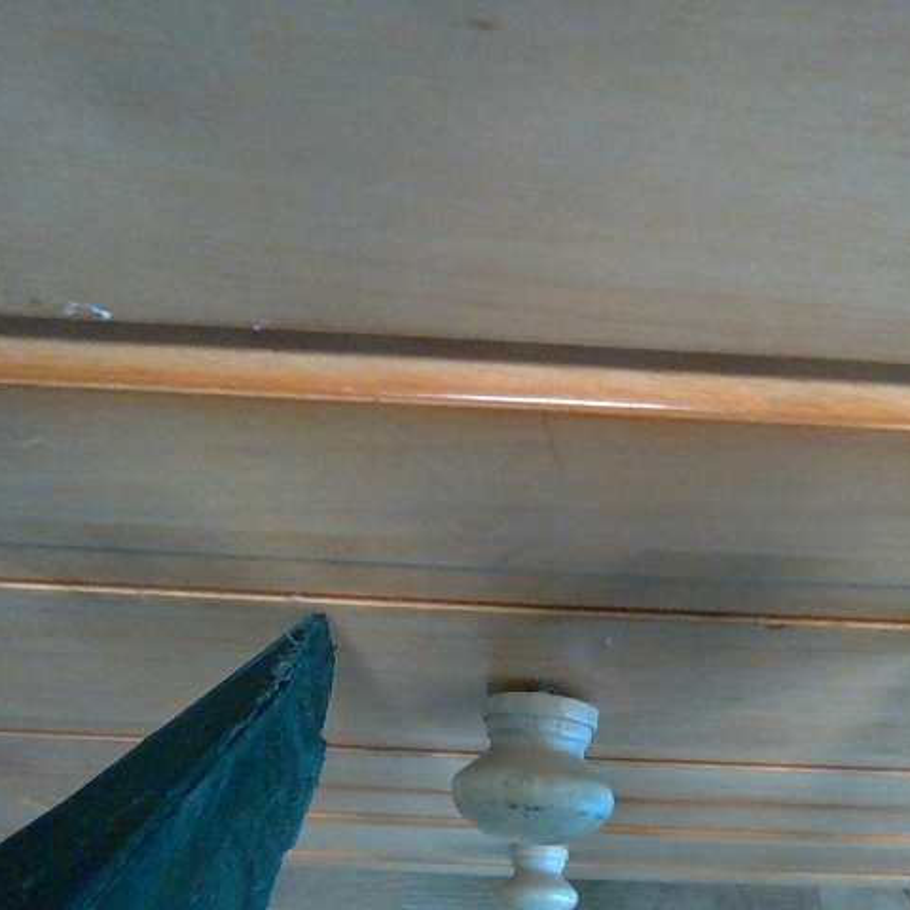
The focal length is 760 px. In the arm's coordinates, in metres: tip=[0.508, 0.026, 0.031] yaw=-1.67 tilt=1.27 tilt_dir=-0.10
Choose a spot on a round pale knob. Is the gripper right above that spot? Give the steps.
Round pale knob: pixel (533, 774)
Spot straight below the gripper: (629, 633)
Gap right in the image ≈ -0.013 m
Gap up in the image ≈ -0.011 m
Image right, in the arm's axes = (cos(yaw), sin(yaw)) = (cos(-1.67), sin(-1.67)) = (-0.099, -0.995)
Image up, in the arm's axes = (-sin(yaw), cos(yaw)) = (0.995, -0.099)
Move = gap right × image right + gap up × image up = -0.013 × (-0.099, -0.995) + (-0.011) × (0.995, -0.099) = (-0.010, 0.014) m
New position = tip + move = (0.508, 0.026) + (-0.010, 0.014) = (0.498, 0.040) m
Length of the move = √((-0.010)² + 0.014²) = 0.017 m
Lined up (within 0.02 m)? 0.017 < 0.02, so yes
